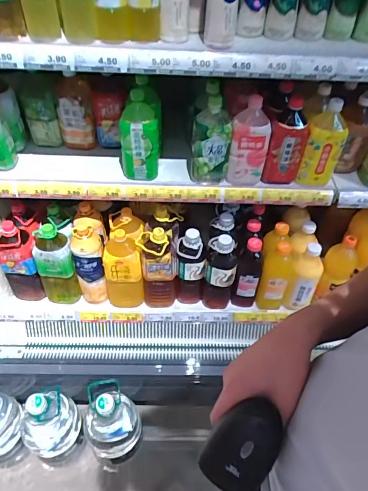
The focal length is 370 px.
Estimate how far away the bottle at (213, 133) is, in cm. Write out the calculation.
Edge pixels: (215, 95), (207, 182)
Real size ≈ 22.2 cm
Size in the image = √((215 − 207)² + (182 − 95)²) = 87 px
Depth = focal length × real size / size in the image = 370 × 22.2 / 87 = 94.4 cm
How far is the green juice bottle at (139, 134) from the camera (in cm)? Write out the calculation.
Edge pixels: (137, 87), (141, 180)
Real size ≈ 23.7 cm
Size in the image = √((141 − 137)² + (180 − 87)²) = 93 px
Depth = focal length × real size / size in the image = 370 × 23.7 / 93 = 94.3 cm
